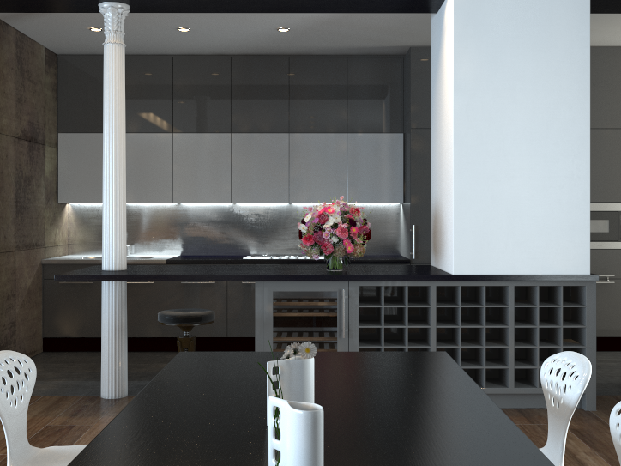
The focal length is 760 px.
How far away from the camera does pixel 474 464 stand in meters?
1.88

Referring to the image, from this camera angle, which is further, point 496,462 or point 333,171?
point 333,171

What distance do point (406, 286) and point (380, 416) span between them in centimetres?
293

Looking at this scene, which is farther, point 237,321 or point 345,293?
point 237,321

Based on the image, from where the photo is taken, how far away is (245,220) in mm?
8219

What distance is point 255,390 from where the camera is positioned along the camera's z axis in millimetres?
2683

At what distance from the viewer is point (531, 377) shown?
538 centimetres

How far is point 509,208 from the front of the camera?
5.16 metres

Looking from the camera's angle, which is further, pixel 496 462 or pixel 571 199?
pixel 571 199

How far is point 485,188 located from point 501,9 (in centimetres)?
122

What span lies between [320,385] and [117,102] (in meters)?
3.52

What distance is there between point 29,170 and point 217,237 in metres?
2.06

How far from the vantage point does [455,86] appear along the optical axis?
514 centimetres

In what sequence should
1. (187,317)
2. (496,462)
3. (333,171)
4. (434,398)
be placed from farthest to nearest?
(333,171) → (187,317) → (434,398) → (496,462)

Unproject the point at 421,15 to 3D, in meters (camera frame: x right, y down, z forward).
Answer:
(0.92, -1.80, 6.27)

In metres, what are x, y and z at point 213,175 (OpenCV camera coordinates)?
(-1.00, -0.59, 7.84)

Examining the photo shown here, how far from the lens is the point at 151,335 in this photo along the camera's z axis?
7.46 m

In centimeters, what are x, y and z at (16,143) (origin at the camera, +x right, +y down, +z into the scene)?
(-262, -80, 680)

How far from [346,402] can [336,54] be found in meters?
5.81

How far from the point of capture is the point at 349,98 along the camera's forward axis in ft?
25.6

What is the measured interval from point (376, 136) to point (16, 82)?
11.4 ft

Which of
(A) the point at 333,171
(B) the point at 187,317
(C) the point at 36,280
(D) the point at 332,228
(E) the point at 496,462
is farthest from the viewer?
(A) the point at 333,171

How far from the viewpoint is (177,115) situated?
25.7 feet
